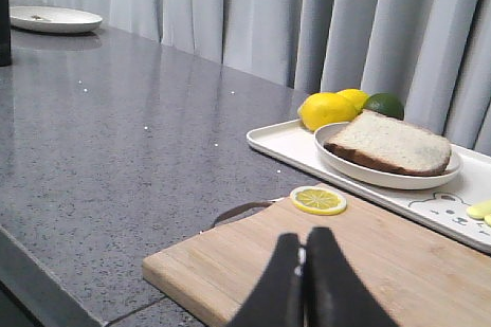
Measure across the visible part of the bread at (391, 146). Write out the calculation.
True size ≈ 13.5 cm
Edge pixels: (342, 130), (446, 164)
Size in pixels = √((446 − 342)² + (164 − 130)²) = 109 px
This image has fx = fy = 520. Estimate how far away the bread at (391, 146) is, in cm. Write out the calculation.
Depth = focal length × true size ÷ size in pixels = 520 × 13.5 ÷ 109 = 64.4 cm
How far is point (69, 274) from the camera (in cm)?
40.0
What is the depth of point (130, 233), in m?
0.465
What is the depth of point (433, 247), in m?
0.479
